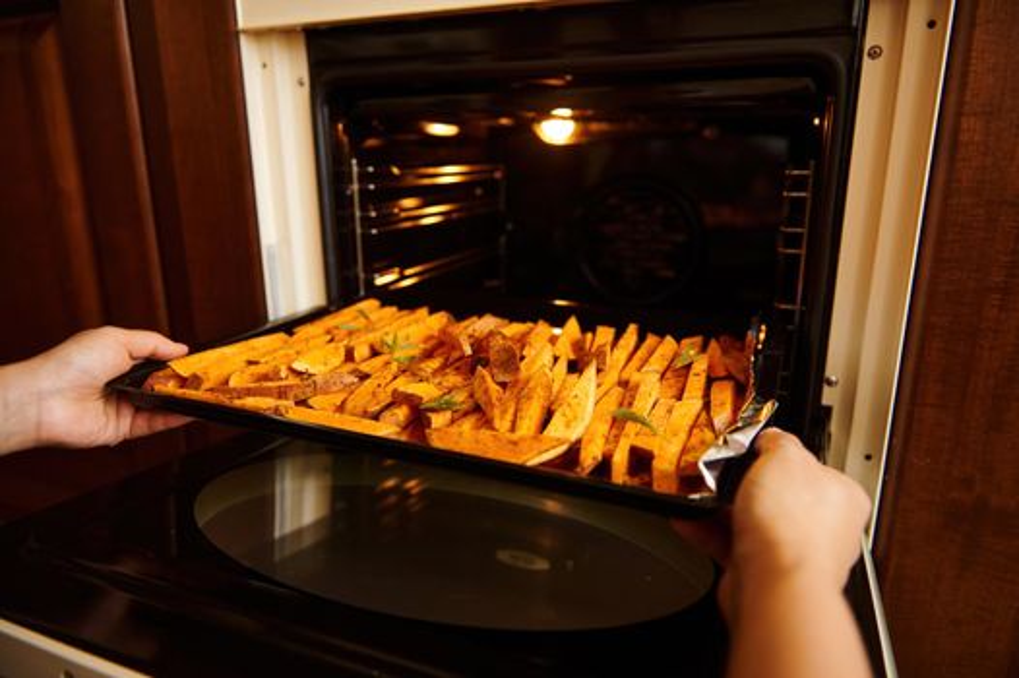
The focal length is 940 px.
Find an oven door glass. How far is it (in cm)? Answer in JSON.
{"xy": [448, 543], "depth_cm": 72.0}
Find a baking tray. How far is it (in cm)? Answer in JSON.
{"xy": [400, 446], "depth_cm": 63.4}
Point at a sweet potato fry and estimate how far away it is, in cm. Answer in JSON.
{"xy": [494, 444], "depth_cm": 62.3}
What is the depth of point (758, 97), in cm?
72.3
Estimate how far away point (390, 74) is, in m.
0.834
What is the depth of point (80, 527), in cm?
70.8
